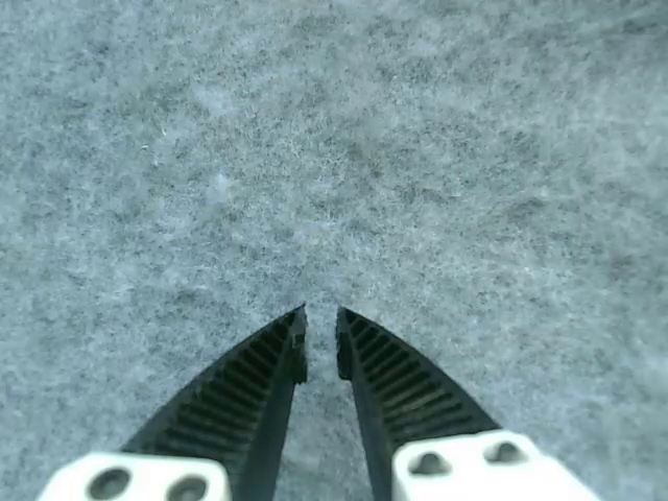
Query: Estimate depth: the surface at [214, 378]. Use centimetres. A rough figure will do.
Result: around 10 cm
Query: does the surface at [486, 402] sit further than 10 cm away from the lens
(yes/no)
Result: yes
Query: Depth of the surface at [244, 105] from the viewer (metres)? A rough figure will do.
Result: around 0.14 m
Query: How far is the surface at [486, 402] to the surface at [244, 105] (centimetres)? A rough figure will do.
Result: around 11 cm
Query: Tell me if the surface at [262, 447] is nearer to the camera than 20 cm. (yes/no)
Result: yes
